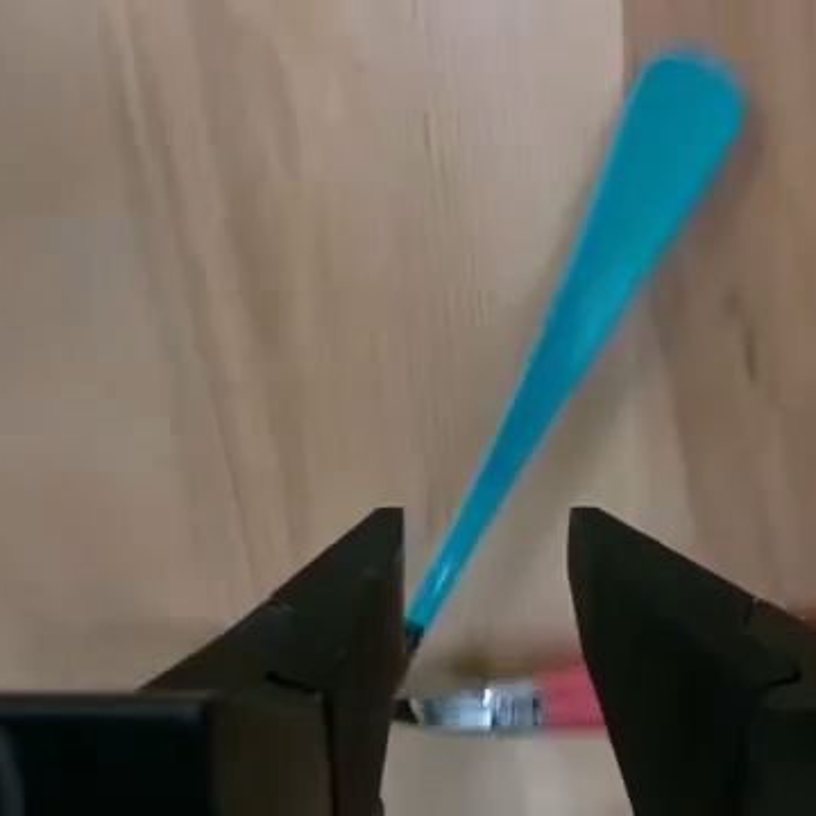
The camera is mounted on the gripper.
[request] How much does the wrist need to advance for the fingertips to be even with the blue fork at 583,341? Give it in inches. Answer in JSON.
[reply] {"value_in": 1.2}
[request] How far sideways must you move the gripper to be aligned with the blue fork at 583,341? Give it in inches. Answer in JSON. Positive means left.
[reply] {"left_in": -0.7}
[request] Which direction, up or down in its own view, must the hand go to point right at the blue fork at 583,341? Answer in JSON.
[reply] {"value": "up"}
